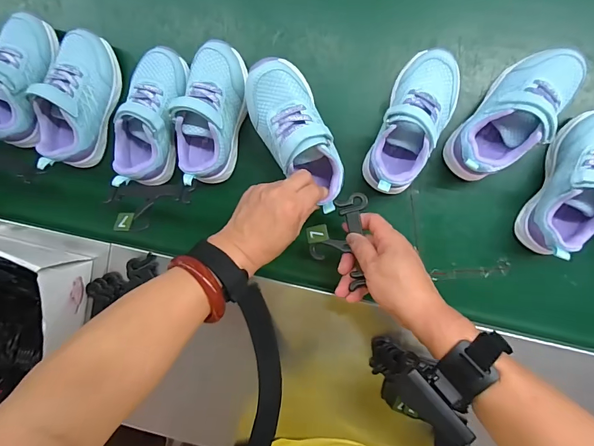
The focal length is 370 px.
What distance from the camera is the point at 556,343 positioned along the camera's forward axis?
44.1cm

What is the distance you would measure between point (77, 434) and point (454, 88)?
17.69 inches

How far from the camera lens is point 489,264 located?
17.45 inches

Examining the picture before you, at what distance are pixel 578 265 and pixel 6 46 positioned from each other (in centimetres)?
72.4

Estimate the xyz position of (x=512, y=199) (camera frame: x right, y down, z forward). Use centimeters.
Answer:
(25.6, -2.8, 43.4)

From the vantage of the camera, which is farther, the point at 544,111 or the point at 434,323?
the point at 544,111

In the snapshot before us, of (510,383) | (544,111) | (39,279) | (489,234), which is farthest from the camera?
(489,234)

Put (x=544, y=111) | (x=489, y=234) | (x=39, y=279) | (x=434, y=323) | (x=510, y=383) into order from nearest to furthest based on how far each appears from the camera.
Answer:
(x=510, y=383) < (x=434, y=323) < (x=544, y=111) < (x=39, y=279) < (x=489, y=234)

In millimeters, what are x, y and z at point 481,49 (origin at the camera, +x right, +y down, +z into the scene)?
(213, -200, 420)

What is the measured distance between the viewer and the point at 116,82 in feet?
1.524

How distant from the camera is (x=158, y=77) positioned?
0.428 m

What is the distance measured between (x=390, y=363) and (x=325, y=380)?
0.331 ft

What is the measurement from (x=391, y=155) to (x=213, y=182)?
0.219 metres

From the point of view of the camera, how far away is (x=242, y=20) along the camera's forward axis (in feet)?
1.484

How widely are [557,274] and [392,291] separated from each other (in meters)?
0.243

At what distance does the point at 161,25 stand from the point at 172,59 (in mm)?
74

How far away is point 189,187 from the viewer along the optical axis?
1.367 ft

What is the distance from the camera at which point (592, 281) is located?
16.95 inches

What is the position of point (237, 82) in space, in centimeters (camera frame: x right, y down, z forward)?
(-6.9, -16.5, 42.9)

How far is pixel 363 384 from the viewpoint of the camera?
0.479 meters

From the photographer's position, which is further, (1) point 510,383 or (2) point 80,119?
(2) point 80,119

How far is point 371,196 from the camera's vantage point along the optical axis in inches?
17.49

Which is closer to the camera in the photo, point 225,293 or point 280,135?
point 225,293
